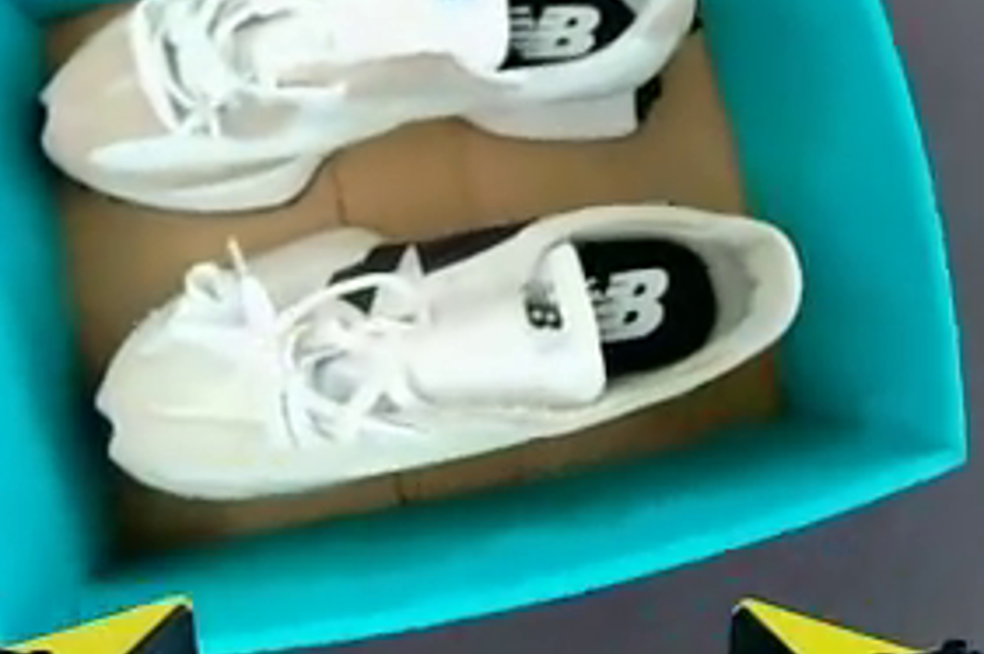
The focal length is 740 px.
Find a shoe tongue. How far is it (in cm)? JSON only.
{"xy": [506, 344], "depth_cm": 24.9}
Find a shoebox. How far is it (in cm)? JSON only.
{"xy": [779, 124], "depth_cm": 32.2}
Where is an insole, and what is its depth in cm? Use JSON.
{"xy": [653, 292], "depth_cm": 31.3}
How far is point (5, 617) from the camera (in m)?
0.210
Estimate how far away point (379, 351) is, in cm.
25.6
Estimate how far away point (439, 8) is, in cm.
25.2
